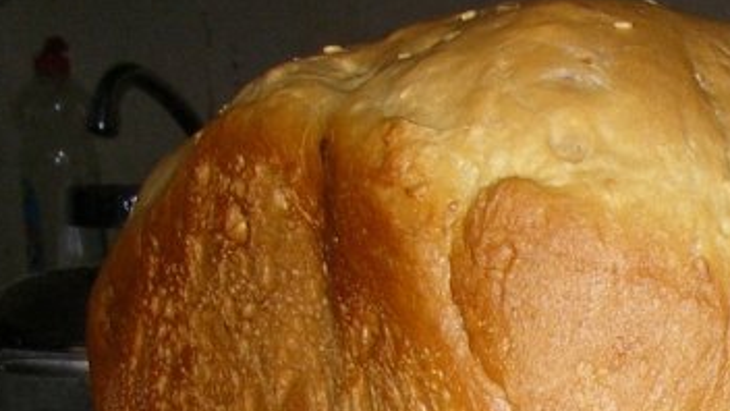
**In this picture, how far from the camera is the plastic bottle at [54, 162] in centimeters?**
around 152.2cm

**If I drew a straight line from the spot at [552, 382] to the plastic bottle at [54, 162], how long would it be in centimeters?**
around 96.8cm

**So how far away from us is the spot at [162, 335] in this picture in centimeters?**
around 69.7cm

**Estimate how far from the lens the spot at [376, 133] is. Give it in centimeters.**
around 65.1cm

